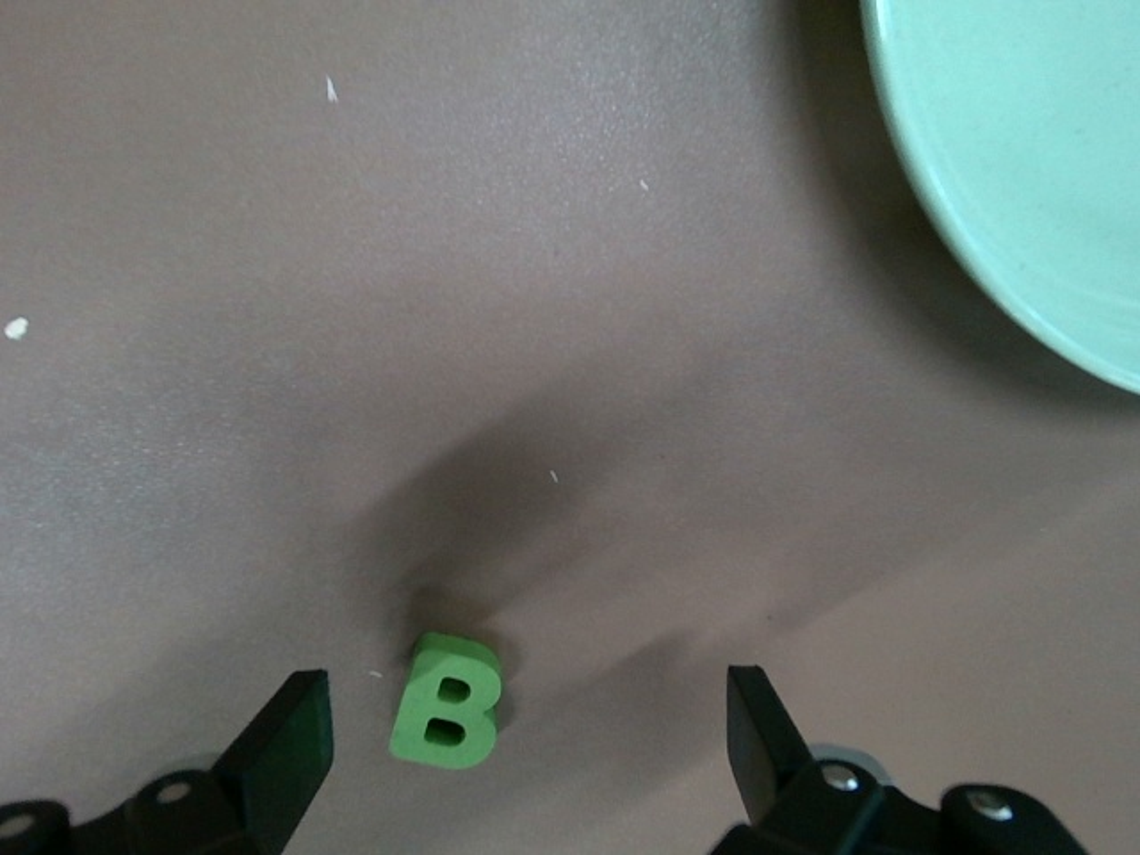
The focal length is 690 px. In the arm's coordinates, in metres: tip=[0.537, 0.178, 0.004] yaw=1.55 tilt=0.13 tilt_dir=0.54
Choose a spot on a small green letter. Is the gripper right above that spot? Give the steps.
Small green letter: pixel (446, 729)
Spot straight below the gripper: (528, 663)
Gap right in the picture ~ -0.021 m
Gap up in the picture ~ -0.015 m
Picture right, in the arm's axes = (cos(yaw), sin(yaw)) = (cos(1.55), sin(1.55)) = (0.021, 1.000)
Picture up, in the arm's axes = (-sin(yaw), cos(yaw)) = (-1.000, 0.021)
Move = gap right * picture right + gap up * picture up = -0.021 * (0.021, 1.000) + (-0.015) * (-1.000, 0.021) = (0.015, -0.021) m
Target = tip + move = (0.537, 0.178) + (0.015, -0.021) = (0.552, 0.157) m
Distance to move = sqrt(0.015**2 + (-0.021)**2) = 0.026 m
Lined up (within 0.02 m)? 0.026 >= 0.02, so no
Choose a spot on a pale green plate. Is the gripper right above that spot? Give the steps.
Pale green plate: pixel (1010, 97)
Spot straight below the gripper: (528, 663)
Gap right in the picture ~ 0.104 m
Gap up in the picture ~ 0.131 m
Picture right, in the arm's axes = (cos(yaw), sin(yaw)) = (cos(1.55), sin(1.55)) = (0.021, 1.000)
Picture up, in the arm's axes = (-sin(yaw), cos(yaw)) = (-1.000, 0.021)
Move = gap right * picture right + gap up * picture up = 0.104 * (0.021, 1.000) + 0.131 * (-1.000, 0.021) = (-0.129, 0.107) m
Target = tip + move = (0.537, 0.178) + (-0.129, 0.107) = (0.408, 0.285) m
Distance to move = sqrt((-0.129)**2 + 0.107**2) = 0.168 m
Lined up (within 0.02 m)? 0.168 >= 0.02, so no
